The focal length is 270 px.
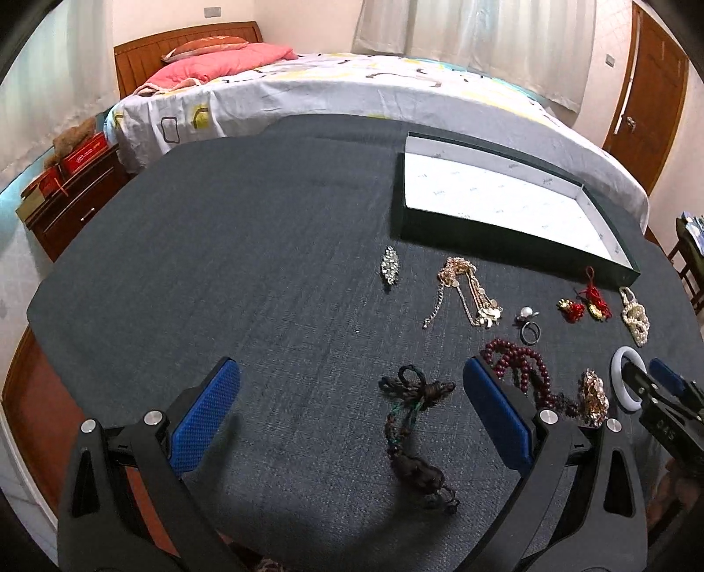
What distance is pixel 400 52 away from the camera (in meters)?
1.307

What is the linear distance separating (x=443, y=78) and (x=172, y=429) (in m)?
1.150

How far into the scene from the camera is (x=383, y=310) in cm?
19.3

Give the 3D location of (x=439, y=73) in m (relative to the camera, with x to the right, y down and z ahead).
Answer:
(0.386, -0.928, 0.885)

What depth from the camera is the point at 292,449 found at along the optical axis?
13.1cm

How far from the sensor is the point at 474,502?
108 millimetres

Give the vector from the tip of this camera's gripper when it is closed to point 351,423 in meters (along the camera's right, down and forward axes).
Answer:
(0.000, 0.046, 0.012)

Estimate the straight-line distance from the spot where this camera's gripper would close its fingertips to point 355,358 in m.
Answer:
0.041

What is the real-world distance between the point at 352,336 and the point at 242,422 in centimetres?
9.1

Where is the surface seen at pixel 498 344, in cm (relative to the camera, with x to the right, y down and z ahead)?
(10.3, 4.3, 16.9)

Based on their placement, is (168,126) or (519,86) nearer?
(168,126)

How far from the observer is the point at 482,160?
34.4 centimetres

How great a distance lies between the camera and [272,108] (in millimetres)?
577

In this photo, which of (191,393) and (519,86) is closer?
(191,393)

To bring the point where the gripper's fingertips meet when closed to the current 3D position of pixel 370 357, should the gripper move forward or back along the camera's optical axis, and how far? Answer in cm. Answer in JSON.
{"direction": "forward", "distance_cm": 3.9}

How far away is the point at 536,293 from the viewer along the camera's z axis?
20.6 cm

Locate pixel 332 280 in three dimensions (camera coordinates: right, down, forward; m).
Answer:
(-0.015, -0.003, 0.208)

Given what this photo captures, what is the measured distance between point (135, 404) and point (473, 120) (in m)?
0.710

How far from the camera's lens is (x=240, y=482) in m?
0.114

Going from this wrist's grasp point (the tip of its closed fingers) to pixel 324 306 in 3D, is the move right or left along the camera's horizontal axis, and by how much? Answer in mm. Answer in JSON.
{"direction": "left", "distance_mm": 20}

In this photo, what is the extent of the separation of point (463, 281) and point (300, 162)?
0.844 ft

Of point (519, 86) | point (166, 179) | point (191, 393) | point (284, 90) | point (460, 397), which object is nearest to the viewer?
point (191, 393)

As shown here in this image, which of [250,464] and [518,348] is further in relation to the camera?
[518,348]

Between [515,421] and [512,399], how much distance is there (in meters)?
0.010

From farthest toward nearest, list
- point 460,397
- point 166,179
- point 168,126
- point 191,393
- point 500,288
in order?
point 168,126 > point 166,179 > point 500,288 > point 460,397 > point 191,393

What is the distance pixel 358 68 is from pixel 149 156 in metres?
0.847

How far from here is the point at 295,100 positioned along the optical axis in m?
0.558
